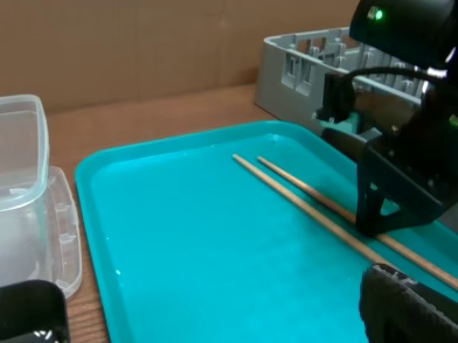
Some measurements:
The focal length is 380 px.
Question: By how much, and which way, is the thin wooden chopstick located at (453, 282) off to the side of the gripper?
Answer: right by 218 millimetres

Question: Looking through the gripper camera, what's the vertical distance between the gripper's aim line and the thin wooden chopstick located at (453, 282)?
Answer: down by 159 millimetres

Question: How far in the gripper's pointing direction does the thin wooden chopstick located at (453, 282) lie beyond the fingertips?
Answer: roughly 150 millimetres

